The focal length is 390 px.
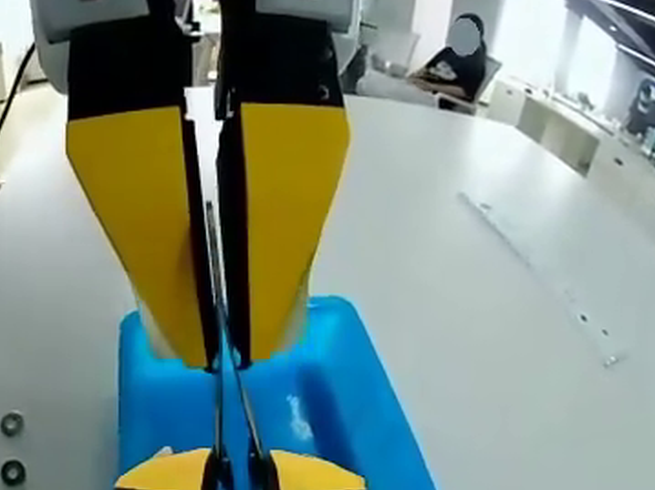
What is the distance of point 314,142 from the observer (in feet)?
0.223

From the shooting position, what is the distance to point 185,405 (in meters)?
0.185

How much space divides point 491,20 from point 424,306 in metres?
4.481

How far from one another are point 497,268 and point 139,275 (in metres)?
0.378

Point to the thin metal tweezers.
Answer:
(245,403)

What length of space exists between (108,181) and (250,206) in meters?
0.025

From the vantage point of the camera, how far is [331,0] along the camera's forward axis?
0.241 feet

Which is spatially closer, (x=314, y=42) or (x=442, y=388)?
(x=314, y=42)

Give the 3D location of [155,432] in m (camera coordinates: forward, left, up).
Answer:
(0.168, 0.085, -0.097)

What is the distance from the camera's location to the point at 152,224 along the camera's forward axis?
5.8cm

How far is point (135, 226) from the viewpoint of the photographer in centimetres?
5.7

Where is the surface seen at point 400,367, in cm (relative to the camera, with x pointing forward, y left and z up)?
(24.7, -5.1, -8.0)

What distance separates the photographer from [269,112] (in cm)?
6.5

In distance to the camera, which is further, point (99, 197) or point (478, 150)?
point (478, 150)

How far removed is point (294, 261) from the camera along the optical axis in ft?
0.222

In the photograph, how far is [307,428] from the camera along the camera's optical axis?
193 mm

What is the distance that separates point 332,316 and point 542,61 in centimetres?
482.7

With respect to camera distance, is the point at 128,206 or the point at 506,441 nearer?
the point at 128,206
